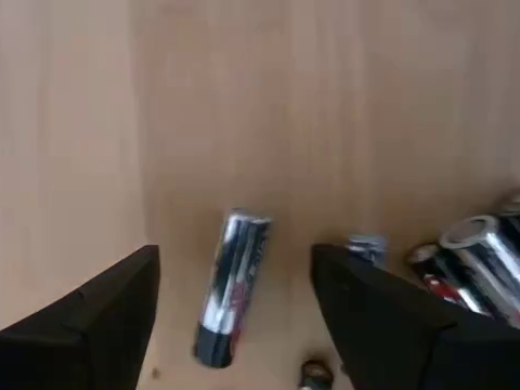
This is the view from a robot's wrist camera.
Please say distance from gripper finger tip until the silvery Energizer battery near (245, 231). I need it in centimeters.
~1.2cm.
